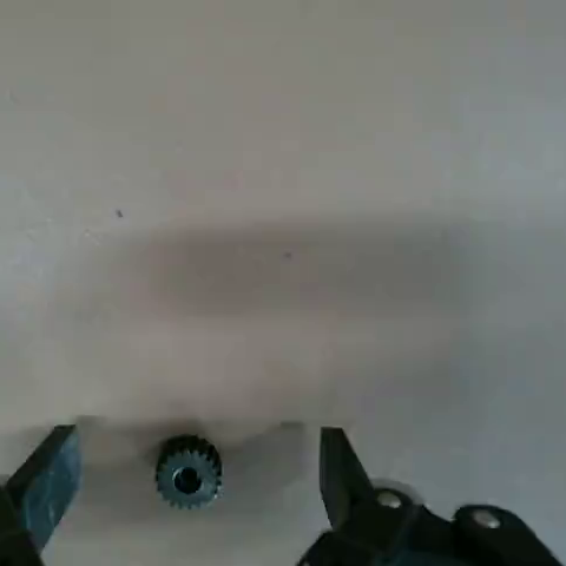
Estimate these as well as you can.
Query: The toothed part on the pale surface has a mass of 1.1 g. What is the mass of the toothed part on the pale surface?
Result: Its mass is 1.1 g.
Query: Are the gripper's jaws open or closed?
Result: The gripper's jaws are open.
Query: how far to the loose gear @ (188, 472) from the fingertips
Result: Close to 1.2 centimeters.
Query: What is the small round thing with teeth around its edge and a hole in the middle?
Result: A small gear
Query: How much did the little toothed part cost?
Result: I can't tell its price from the photo.
